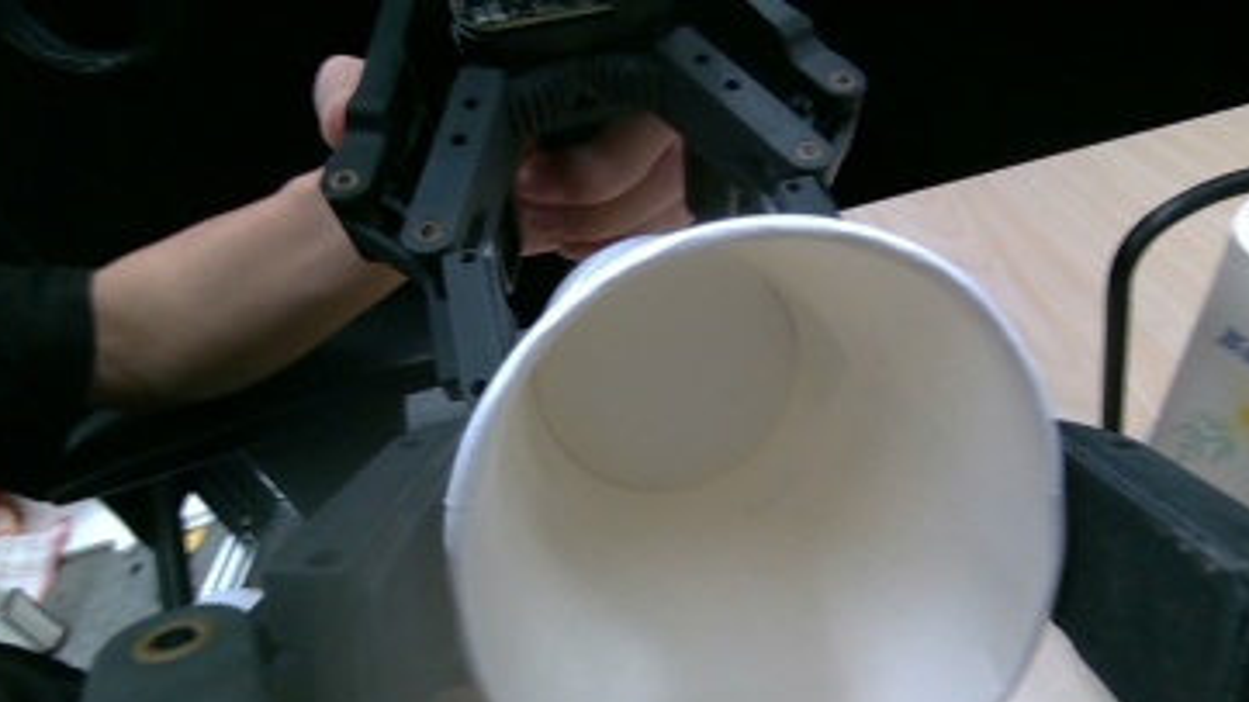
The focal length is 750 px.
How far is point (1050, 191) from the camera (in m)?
0.461
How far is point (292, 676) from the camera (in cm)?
6.1
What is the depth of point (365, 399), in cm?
41.4
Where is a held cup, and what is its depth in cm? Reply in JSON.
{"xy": [752, 520], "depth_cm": 13.7}
